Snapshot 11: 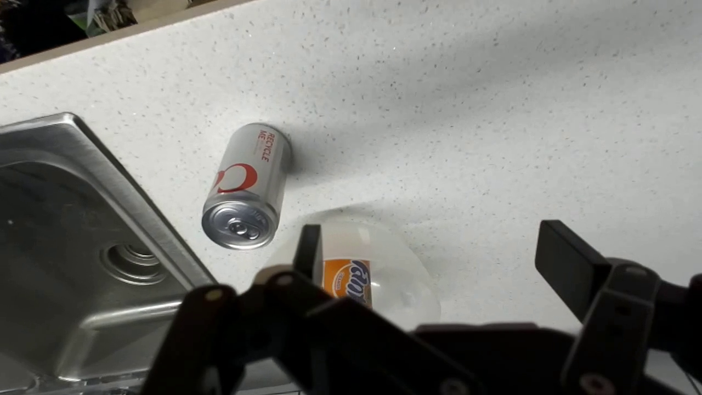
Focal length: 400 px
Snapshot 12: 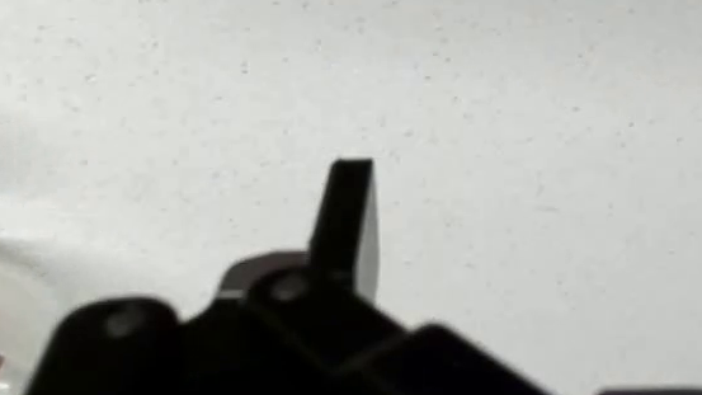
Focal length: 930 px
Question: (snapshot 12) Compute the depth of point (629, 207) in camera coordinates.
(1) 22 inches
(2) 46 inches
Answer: (1) 22 inches

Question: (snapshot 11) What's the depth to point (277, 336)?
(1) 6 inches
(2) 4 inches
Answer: (2) 4 inches

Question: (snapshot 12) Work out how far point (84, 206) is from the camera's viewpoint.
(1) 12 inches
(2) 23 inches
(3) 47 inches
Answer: (2) 23 inches

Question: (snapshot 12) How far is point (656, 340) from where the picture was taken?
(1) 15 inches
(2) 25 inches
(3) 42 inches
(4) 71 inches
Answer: (2) 25 inches

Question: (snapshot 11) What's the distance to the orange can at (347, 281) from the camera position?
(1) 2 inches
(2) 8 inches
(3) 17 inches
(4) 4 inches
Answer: (3) 17 inches

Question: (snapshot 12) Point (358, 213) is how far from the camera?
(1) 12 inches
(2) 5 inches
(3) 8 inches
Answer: (2) 5 inches

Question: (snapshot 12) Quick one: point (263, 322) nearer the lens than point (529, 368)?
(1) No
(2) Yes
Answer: (2) Yes

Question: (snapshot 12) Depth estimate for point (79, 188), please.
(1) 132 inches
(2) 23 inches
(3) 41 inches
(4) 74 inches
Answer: (2) 23 inches

